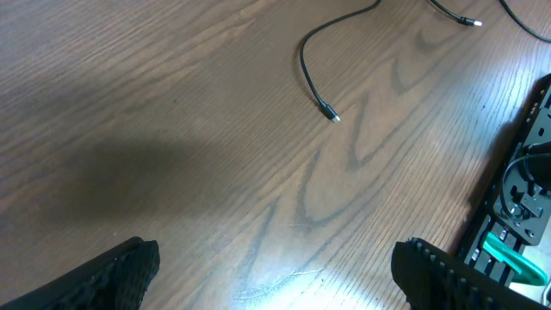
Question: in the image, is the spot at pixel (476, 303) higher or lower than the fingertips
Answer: Lower.

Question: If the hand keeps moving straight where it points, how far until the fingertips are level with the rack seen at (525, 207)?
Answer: ~206mm.

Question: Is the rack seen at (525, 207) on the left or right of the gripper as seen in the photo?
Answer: Right.

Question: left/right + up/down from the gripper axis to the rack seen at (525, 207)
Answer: Right: 304mm, then down: 134mm.

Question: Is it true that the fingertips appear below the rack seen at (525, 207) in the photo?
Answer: Yes.

